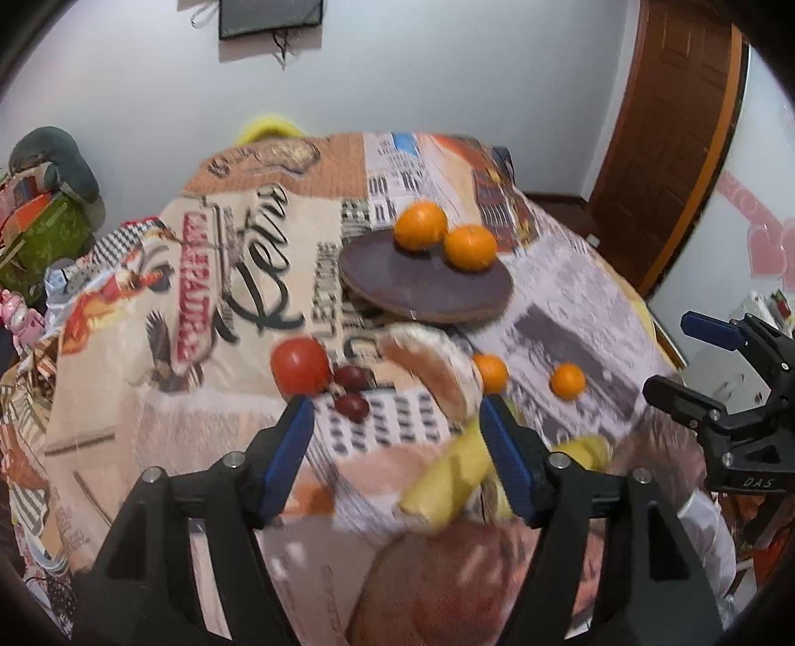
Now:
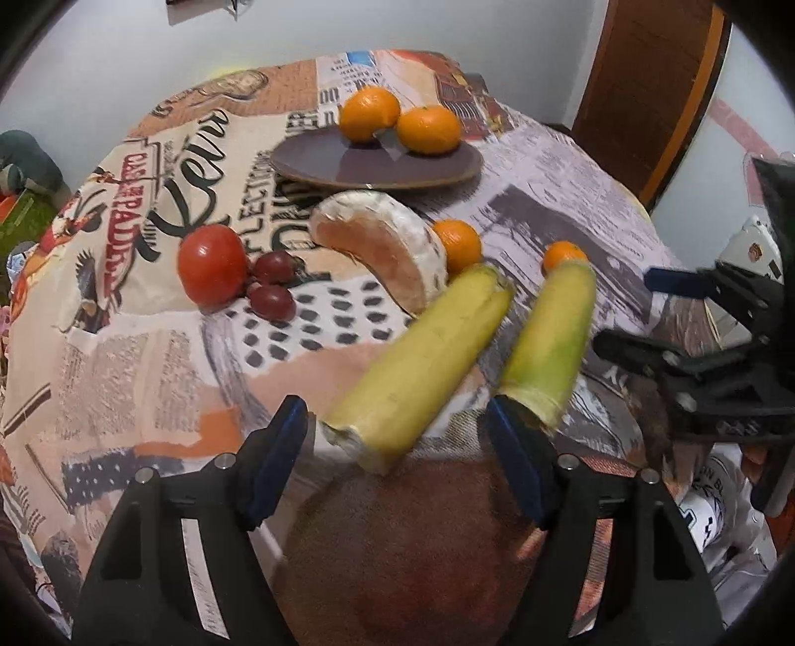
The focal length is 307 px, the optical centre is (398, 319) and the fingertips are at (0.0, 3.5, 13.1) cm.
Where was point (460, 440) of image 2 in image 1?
[488, 512]
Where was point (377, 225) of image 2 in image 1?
[438, 363]
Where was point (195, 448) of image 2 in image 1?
[293, 510]
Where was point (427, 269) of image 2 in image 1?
[470, 398]
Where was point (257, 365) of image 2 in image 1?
[342, 453]
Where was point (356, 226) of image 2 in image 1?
[419, 358]
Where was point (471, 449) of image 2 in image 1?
[495, 517]
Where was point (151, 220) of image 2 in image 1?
[227, 302]
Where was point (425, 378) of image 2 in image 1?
[469, 480]
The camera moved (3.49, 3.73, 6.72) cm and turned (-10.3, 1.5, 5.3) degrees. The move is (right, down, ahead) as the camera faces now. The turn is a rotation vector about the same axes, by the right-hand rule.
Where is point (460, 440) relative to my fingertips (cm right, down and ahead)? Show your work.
In image 1: (488, 512)
Lens distortion: too large to triangulate
Depth ≈ 12.7 cm
Right of the camera ≈ 2.8 cm
Down from the camera ≈ 5.3 cm
From the fingertips = (right, down, depth) - fingertips = (2.8, 5.3, 12.7) - (0.0, 3.5, 13.1) = (2.8, 1.8, -0.4) cm
Between the fingers? maybe
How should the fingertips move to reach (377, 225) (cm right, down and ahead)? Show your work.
In image 1: (438, 363)
Lens distortion: small
Without the rotation = (438, 363) rotated by (10.3, -1.5, -5.3) degrees = (431, 304)
Disparity in y = 304 - 225 = 79 px
Pixels from centre = 304 - 319 = -15 px
Depth = (focal length · move down - pixels from centre · move ahead) / disparity = (307 · 3.73 - (-15) · 6.72) / 79 = (1145.11 - (-100.8)) / 79 = 1245.91 / 79 = 15.8 cm
Right of the camera ≈ -1.1 cm
Down from the camera ≈ -5.1 cm
From the fingertips = (right, down, depth) - fingertips = (-1.1, -5.1, 15.8) - (0.0, 3.5, 13.1) = (-1.1, -8.6, 2.7) cm
Between the fingers? no
